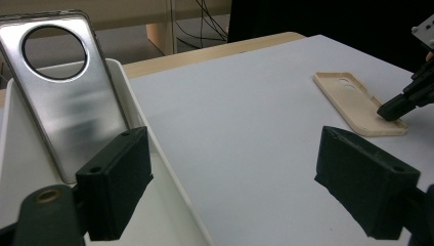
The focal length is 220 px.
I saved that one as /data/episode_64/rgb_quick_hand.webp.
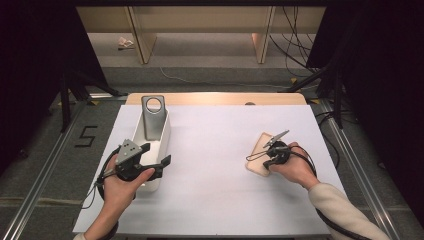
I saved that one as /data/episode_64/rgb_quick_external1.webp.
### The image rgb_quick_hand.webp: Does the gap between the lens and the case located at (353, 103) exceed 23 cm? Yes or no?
Yes.

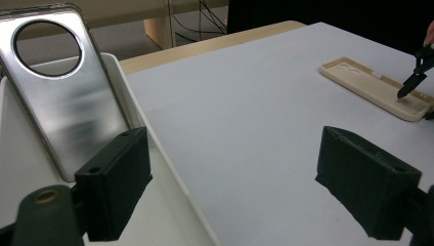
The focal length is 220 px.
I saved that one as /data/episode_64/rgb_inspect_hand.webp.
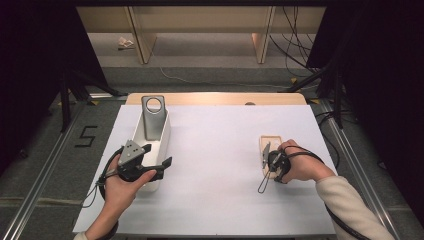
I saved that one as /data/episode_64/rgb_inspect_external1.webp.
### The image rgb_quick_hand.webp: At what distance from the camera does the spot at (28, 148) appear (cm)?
About 18.7 cm.

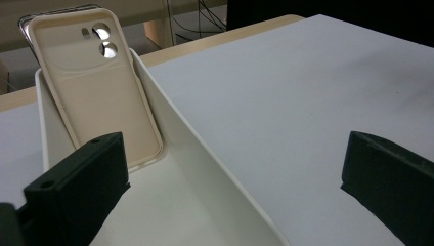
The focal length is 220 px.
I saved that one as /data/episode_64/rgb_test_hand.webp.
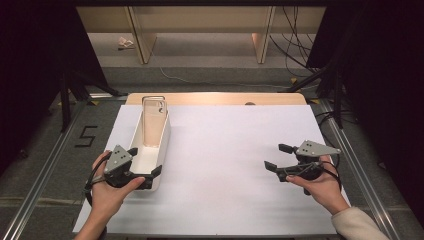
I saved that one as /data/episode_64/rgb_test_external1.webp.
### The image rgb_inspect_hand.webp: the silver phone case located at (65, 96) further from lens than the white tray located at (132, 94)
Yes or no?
Yes.

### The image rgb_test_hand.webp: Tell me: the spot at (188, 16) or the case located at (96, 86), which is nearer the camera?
The case located at (96, 86).

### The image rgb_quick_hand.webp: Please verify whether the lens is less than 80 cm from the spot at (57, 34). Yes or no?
No.

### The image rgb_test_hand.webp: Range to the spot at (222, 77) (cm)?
About 39.0 cm.

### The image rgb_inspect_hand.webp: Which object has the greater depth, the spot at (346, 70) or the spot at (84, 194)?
The spot at (346, 70).

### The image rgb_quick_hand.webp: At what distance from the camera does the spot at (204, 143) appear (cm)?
About 29.0 cm.

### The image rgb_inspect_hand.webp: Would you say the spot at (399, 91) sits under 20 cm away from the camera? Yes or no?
No.

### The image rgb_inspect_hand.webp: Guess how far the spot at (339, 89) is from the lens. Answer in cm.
About 37.5 cm.

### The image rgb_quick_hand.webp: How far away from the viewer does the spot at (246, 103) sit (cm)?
About 36.1 cm.

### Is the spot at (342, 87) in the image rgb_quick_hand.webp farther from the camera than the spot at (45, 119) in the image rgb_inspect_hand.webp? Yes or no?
Yes.

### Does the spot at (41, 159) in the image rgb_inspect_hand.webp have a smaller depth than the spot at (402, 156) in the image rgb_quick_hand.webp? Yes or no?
Yes.

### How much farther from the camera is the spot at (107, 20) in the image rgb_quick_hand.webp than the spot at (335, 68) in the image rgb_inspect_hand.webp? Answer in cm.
102.1 cm.

